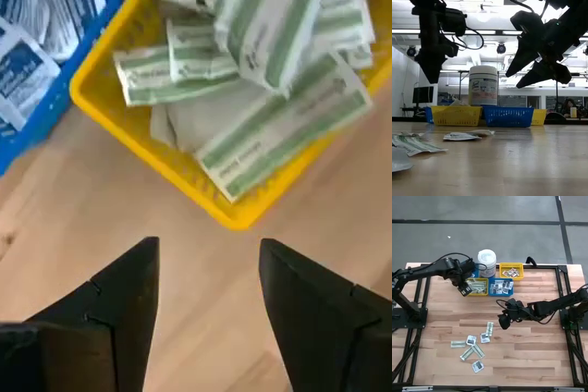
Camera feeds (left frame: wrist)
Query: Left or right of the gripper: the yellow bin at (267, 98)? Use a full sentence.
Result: Relative to my fingers, the yellow bin at (267, 98) is on my right.
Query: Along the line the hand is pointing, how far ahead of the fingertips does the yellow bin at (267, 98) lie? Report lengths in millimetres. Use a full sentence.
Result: The approach depth from the fingertips to the yellow bin at (267, 98) is about 77 mm.
